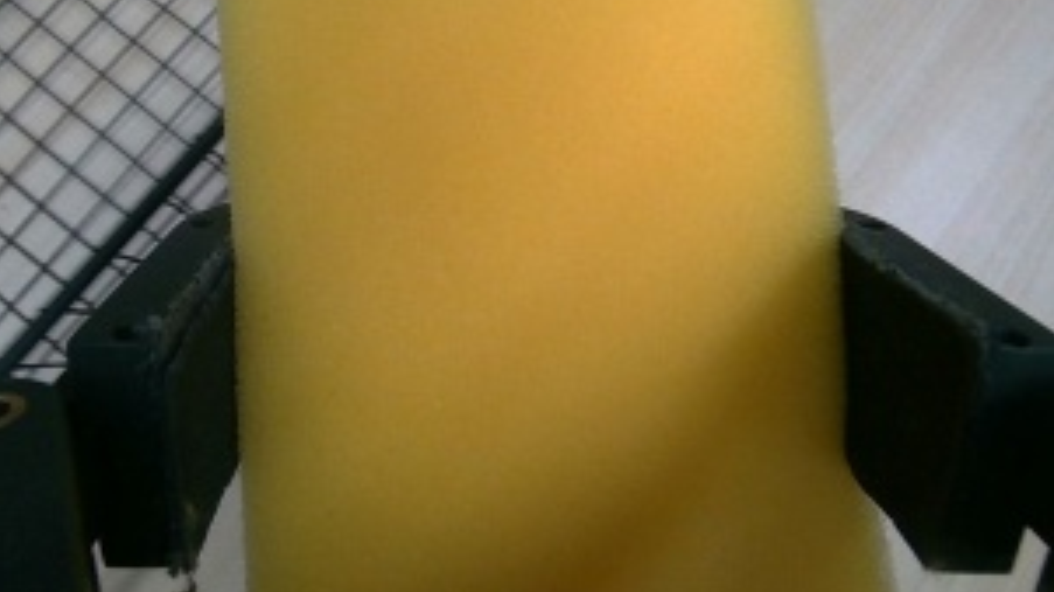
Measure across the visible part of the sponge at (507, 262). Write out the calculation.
Physical span ~ 6.5 cm
Opposite edges: (240, 275), (835, 247)
Span in the image = sqrt((835 - 240)**2 + (275 - 247)**2) = 596 px
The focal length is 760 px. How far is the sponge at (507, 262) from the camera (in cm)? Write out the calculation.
Distance from the camera = focal length * physical span / span in the image = 760 * 6.5 / 596 = 8.3 cm
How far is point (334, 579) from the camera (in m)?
0.078
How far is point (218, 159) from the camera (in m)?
0.217
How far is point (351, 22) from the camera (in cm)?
8.1
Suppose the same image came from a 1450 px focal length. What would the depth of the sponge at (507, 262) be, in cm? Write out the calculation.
Distance from the camera = focal length * physical span / span in the image = 1450 * 6.5 / 596 = 15.8 cm
